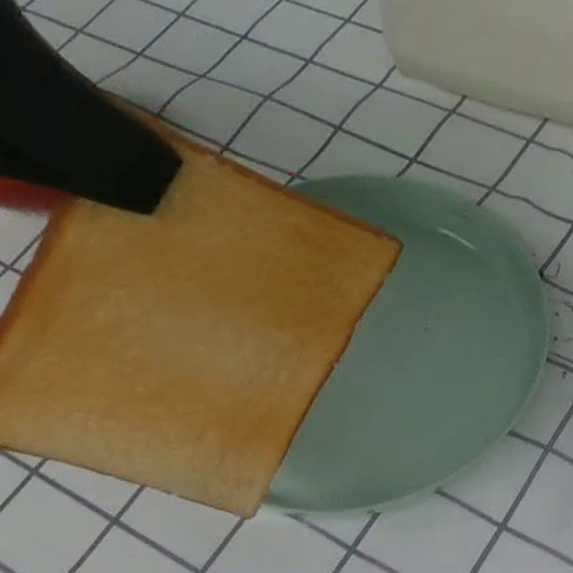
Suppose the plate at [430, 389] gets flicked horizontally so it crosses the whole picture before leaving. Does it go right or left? left
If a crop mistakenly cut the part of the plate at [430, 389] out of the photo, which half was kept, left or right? left
